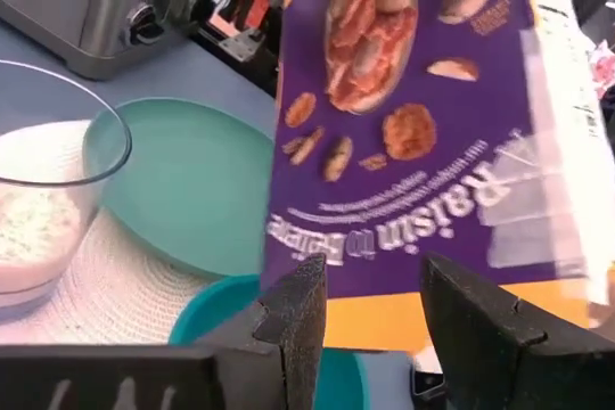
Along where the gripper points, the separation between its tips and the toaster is 34.6 centimetres.
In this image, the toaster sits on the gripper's left.
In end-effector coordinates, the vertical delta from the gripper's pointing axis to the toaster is 9.9 centimetres up.
